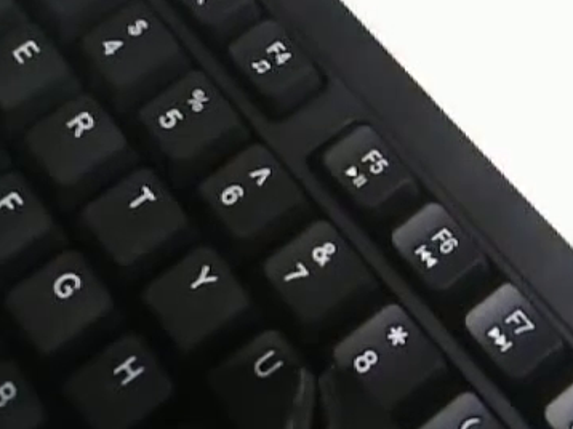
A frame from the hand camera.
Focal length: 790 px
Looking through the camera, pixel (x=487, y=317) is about 128 mm away.
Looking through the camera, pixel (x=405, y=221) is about 135 mm away.
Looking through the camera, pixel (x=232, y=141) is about 143 mm away.
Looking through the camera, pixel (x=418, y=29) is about 165 mm away.
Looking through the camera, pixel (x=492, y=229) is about 135 mm away.
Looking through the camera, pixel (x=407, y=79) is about 146 mm away.
